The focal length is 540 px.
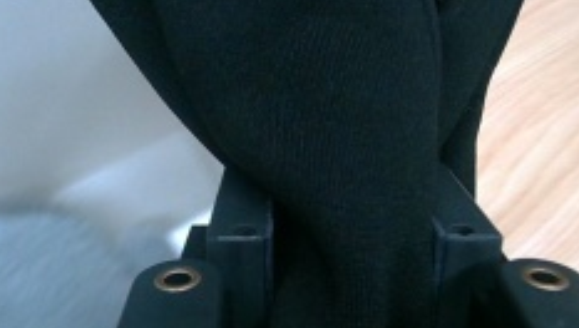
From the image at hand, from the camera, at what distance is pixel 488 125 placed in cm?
37.1

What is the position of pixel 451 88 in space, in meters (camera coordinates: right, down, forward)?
(0.031, -0.014, 0.104)

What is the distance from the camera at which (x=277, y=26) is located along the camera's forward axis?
0.089 meters

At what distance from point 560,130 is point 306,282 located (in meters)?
0.343

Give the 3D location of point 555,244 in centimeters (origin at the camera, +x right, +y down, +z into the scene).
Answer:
(16.8, 5.1, 33.5)

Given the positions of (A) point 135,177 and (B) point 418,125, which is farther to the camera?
(A) point 135,177

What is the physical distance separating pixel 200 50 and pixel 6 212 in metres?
0.253

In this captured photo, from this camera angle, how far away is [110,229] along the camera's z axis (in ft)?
1.009

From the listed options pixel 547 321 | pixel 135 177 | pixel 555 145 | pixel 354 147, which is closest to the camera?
pixel 547 321

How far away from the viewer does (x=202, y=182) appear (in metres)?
0.325

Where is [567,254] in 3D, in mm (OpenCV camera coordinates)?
(175, 57, 332)

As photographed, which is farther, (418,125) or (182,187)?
(182,187)

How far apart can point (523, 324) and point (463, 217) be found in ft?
0.079

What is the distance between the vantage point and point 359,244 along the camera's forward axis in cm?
8.5

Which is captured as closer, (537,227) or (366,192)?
(366,192)

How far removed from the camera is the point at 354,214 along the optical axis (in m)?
0.086

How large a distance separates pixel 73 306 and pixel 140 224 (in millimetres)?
57

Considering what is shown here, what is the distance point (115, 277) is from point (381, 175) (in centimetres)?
24.0

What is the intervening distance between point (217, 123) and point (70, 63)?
7.15 inches

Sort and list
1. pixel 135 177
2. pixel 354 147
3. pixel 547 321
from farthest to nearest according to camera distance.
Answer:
pixel 135 177
pixel 354 147
pixel 547 321

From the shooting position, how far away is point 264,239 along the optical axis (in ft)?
0.272

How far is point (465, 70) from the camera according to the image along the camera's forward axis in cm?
10.4

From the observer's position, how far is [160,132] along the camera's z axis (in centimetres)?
32.3
